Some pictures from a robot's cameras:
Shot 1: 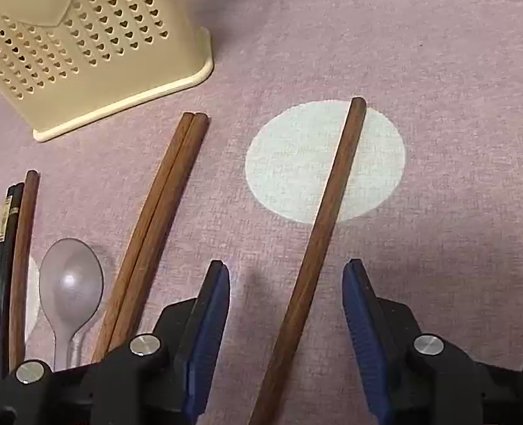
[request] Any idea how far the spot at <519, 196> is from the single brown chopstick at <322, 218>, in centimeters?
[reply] 8.2 cm
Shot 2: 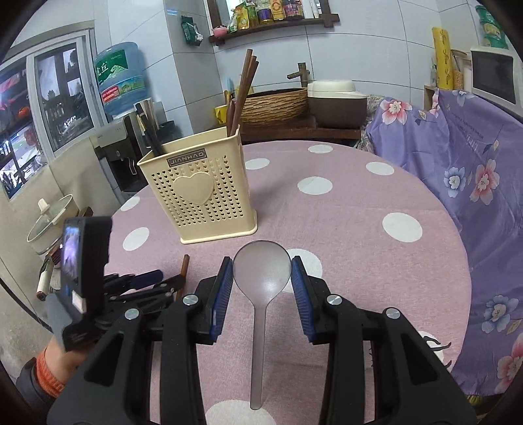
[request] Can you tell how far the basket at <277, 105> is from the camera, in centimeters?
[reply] 74.0 cm
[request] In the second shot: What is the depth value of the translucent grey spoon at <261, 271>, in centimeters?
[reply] 12.1 cm
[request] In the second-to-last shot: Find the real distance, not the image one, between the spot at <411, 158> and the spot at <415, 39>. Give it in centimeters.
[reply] 8.9 cm
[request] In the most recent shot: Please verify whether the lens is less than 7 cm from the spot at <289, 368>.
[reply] no
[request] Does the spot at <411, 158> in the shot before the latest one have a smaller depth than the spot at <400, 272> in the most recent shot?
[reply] yes
